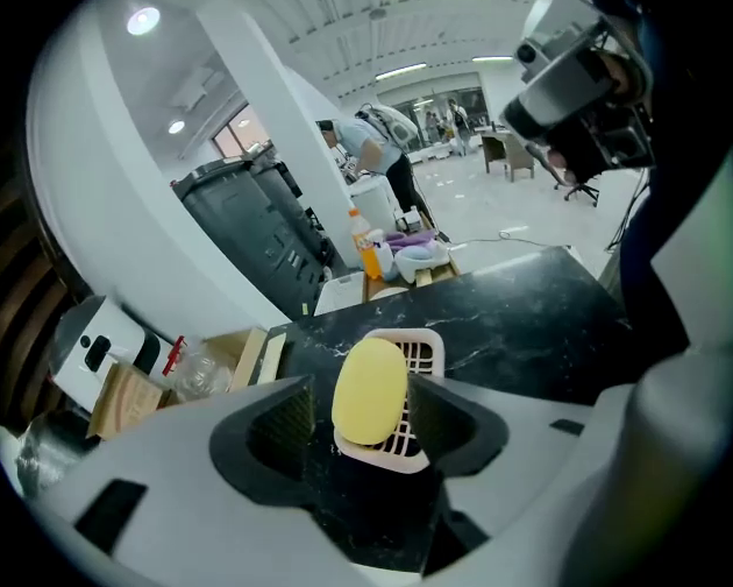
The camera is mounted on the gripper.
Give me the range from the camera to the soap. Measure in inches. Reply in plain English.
The depth of the soap is 5.2 inches.
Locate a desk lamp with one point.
I'd need a view that shows the desk lamp, and this one doesn't.
